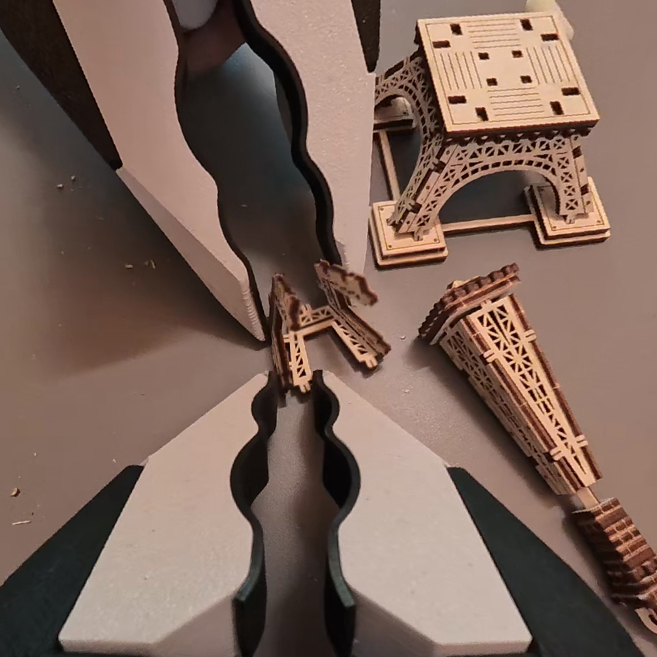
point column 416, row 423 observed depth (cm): 15.3
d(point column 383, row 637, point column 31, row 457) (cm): 13.2
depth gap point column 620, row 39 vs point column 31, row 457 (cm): 9.5
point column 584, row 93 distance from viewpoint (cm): 16.8
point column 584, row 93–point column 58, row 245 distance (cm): 18.3
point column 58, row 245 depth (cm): 17.9
